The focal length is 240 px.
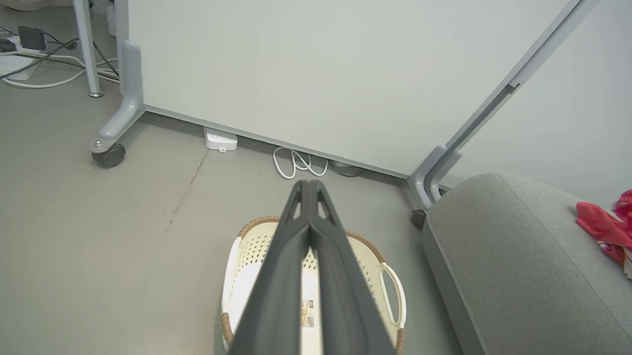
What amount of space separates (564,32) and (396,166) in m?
0.58

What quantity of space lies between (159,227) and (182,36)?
43.8 cm

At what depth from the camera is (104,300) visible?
39.0 centimetres

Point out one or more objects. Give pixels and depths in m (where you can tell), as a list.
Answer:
- clothing (604, 229)
- basket (379, 268): 0.470 m

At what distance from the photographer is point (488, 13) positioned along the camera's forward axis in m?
0.56

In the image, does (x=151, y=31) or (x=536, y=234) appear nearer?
(x=536, y=234)

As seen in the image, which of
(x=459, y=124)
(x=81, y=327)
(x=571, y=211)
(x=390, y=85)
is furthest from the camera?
(x=459, y=124)

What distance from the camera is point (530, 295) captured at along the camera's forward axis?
1.332ft

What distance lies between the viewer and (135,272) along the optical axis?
0.44 meters

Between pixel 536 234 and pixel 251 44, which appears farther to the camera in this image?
pixel 251 44

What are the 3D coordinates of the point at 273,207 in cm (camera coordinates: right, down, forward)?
(-11.7, 10.3, 67.1)

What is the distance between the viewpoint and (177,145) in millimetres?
700

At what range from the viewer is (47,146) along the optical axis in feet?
1.78

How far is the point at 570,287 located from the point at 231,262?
53.7 centimetres

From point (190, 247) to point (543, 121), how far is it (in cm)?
111.4

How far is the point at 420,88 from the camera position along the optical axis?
2.231 feet

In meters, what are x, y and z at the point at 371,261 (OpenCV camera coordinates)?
(0.113, 0.185, 0.490)

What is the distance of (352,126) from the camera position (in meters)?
0.75
